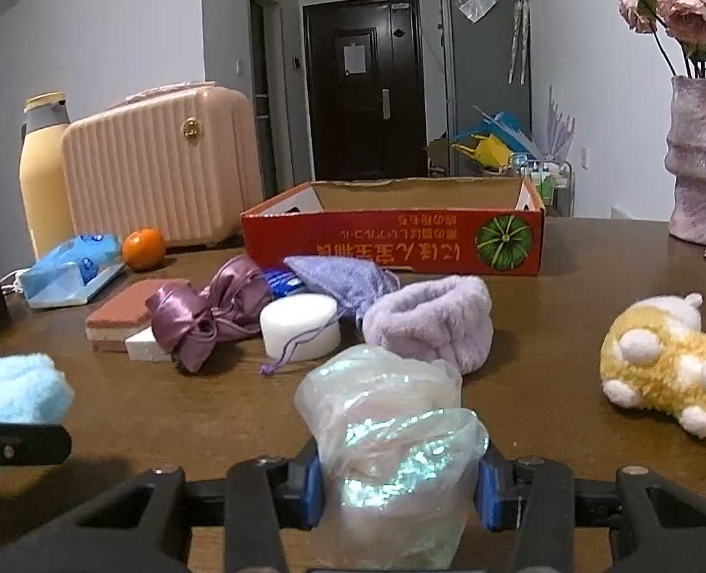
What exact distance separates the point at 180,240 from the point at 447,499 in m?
0.66

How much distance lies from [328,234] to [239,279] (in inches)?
6.09

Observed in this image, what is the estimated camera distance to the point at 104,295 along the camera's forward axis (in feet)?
1.82

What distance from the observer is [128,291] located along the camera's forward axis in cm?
45.4

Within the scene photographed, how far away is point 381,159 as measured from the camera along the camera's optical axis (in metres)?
4.88

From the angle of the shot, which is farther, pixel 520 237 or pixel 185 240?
pixel 185 240

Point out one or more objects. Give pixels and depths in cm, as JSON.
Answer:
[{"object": "yellow plush toy", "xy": [679, 369], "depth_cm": 21.5}, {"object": "crumpled iridescent plastic bag", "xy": [392, 429], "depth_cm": 10.9}]

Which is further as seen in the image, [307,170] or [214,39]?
[307,170]

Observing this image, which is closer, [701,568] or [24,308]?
[701,568]

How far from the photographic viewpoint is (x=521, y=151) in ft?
7.90

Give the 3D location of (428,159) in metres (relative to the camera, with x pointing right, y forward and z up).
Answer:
(0.728, 4.641, 1.277)

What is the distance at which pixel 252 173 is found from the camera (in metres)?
0.74

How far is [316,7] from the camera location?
14.313 feet

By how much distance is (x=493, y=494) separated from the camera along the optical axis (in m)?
0.09

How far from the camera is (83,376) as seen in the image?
0.36 m

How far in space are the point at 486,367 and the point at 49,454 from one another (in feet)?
0.89

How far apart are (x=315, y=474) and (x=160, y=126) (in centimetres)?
64.8

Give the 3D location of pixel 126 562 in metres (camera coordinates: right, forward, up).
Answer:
(-0.033, 0.054, -0.037)
